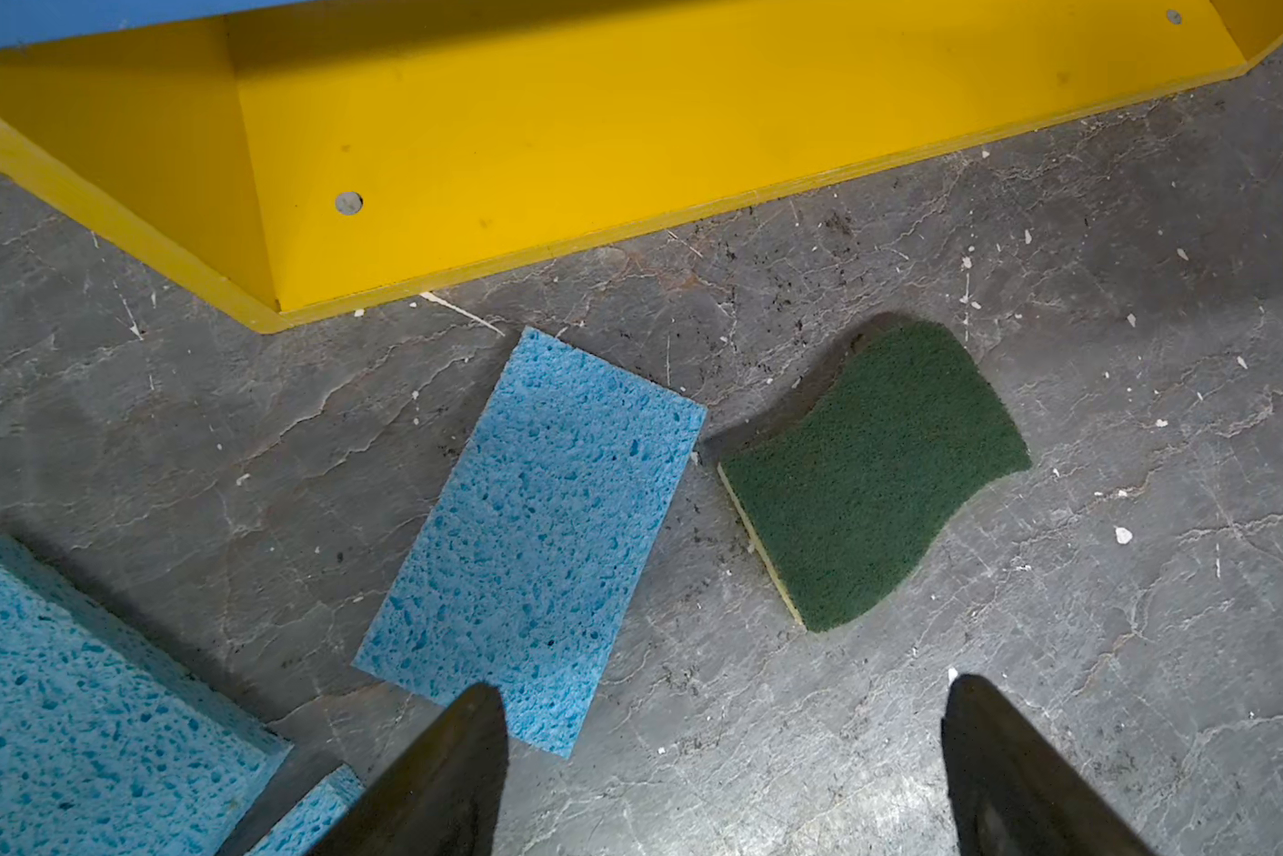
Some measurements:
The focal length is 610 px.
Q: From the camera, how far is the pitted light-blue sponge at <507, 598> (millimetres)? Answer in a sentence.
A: Seen from the camera, the pitted light-blue sponge at <507, 598> lies at a depth of 208mm.
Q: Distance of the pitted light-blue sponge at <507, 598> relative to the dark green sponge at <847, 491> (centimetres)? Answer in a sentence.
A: Between the dark green sponge at <847, 491> and the pitted light-blue sponge at <507, 598>, the distance is 12.4cm.
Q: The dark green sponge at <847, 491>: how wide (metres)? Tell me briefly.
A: The width of the dark green sponge at <847, 491> is 0.064m.
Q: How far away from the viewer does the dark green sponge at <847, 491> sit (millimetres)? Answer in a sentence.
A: Measured from the camera, the dark green sponge at <847, 491> is 226mm away.
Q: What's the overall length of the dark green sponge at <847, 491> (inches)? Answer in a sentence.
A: The true length of the dark green sponge at <847, 491>, not its pixel size, is 4.4in.
